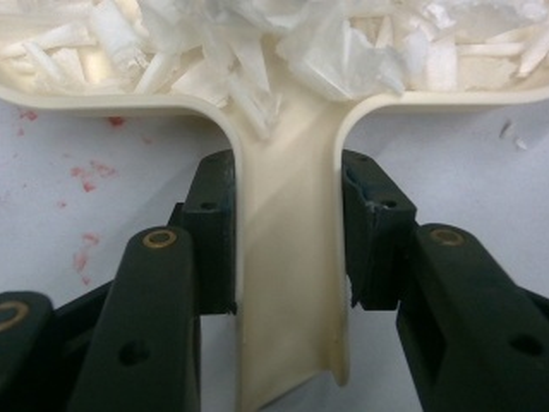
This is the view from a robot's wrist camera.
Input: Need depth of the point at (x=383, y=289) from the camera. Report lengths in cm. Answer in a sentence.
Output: I'd estimate 7.3 cm.
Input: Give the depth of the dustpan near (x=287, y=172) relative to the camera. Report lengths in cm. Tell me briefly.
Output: Close to 9.6 cm.
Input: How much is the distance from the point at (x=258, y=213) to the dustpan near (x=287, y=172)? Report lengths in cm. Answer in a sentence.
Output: It comes to 1.3 cm.
